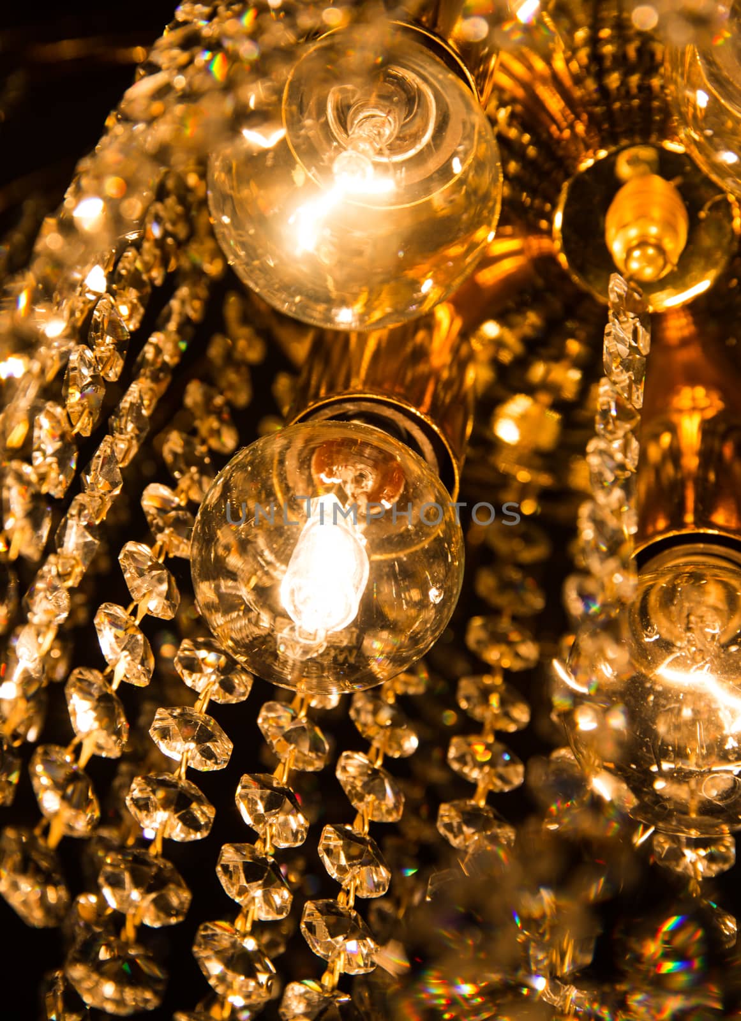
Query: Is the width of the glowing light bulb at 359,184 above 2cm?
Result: yep
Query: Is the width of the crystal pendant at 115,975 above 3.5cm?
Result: nope
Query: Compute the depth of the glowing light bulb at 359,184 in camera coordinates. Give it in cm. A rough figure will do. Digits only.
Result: 22
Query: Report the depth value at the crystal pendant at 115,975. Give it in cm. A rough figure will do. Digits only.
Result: 22
